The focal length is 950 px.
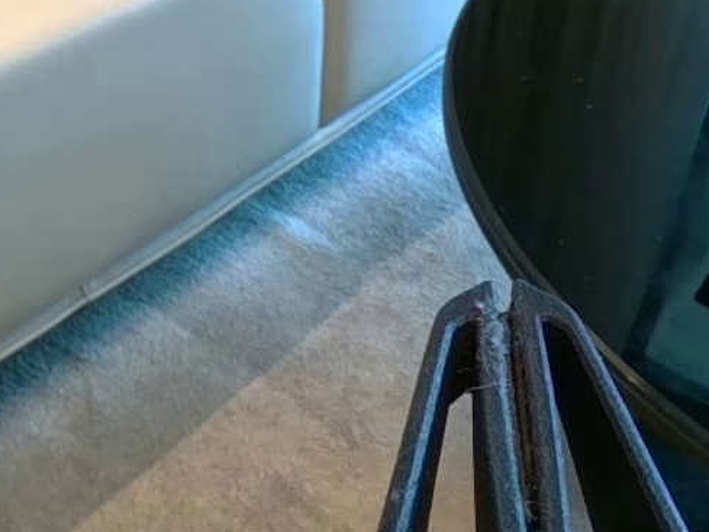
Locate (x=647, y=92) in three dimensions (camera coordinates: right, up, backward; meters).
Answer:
(0.224, 0.131, -0.721)

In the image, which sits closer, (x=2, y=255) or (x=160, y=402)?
(x=2, y=255)

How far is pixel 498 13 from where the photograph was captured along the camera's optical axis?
2.644 ft

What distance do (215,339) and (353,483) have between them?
0.916ft

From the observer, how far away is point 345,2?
1.147 metres

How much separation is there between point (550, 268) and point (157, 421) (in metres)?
0.625

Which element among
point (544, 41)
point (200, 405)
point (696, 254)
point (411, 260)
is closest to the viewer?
point (696, 254)

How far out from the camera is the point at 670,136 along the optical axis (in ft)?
2.218

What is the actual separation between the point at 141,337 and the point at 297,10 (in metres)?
0.425

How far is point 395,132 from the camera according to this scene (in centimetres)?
149.1

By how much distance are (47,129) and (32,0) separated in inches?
4.12

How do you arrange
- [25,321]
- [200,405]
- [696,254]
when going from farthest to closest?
[200,405] → [25,321] → [696,254]

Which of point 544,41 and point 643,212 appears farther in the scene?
point 544,41

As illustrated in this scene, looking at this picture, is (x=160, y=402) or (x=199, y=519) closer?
(x=199, y=519)

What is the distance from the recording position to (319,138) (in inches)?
49.43

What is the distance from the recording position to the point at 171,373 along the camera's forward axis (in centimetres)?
112.1

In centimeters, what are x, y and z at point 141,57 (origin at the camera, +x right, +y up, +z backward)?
(-19.0, 18.6, -90.0)

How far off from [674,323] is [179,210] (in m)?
0.658

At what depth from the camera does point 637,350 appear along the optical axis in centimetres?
50.8

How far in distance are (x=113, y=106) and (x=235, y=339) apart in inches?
14.42

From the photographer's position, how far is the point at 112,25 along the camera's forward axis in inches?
33.70

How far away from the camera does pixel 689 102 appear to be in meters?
0.712

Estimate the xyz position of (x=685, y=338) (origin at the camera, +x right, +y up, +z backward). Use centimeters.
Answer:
(18.6, -4.1, -51.7)
